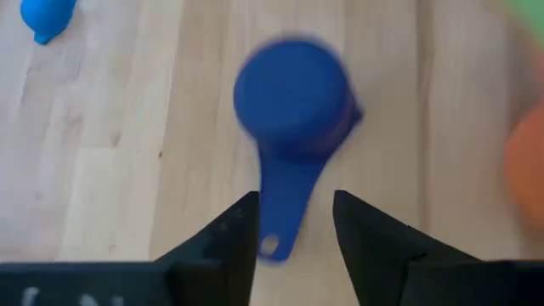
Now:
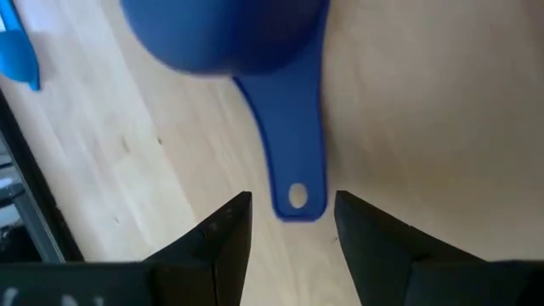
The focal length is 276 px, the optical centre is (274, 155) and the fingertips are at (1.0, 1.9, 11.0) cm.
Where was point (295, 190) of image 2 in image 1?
[268, 241]
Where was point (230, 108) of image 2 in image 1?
[244, 164]
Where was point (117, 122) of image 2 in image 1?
[121, 121]
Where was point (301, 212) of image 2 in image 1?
[269, 257]
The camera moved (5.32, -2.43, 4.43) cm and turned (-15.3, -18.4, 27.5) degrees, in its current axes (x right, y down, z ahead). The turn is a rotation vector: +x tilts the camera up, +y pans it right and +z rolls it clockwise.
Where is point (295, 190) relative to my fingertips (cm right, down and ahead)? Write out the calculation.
Same point in image 1: (268, 241)
Lens distortion: small
Corrected for the turn = (268, 241) rotated by (15.3, 18.4, -27.5) degrees = (379, 141)
Disparity in x = 379 - 295 = 84 px
Pixels from centre = 379 - 274 = 105 px
Depth = (focal length * move right - pixels from centre * move ahead) / disparity = (276 * 5.32 - 105 * 4.43) / 84 = (1468.32 - 465.15) / 84 = 1003.17 / 84 = 11.9 cm
Right of the camera = (x - centre x) * depth / focal length = (295 - 274) * 11.9 / 276 = 0.9 cm
Down from the camera = (y - centre y) * depth / focal length = (190 - 155) * 11.9 / 276 = 1.5 cm
From the fingertips = (right, down, depth) - fingertips = (0.9, 1.5, 11.9) - (1.0, 1.9, 11.0) = (-0.1, -0.4, 0.9) cm
Between the fingers? maybe
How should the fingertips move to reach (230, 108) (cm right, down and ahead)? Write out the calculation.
Same point in image 1: (244, 164)
Lens distortion: small
Corrected for the turn = (244, 164) rotated by (15.3, 18.4, -27.5) degrees = (321, 83)
Disparity in x = 321 - 230 = 91 px
Pixels from centre = 321 - 274 = 47 px
Depth = (focal length * move right - pixels from centre * move ahead) / disparity = (276 * 5.32 - 47 * 4.43) / 91 = (1468.32 - 208.21) / 91 = 1260.11 / 91 = 13.8 cm
Right of the camera = (x - centre x) * depth / focal length = (230 - 274) * 13.8 / 276 = -2.2 cm
Down from the camera = (y - centre y) * depth / focal length = (108 - 155) * 13.8 / 276 = -2.4 cm
From the fingertips = (right, down, depth) - fingertips = (-2.2, -2.4, 13.8) - (1.0, 1.9, 11.0) = (-3.2, -4.3, 2.8) cm
Between the fingers? no
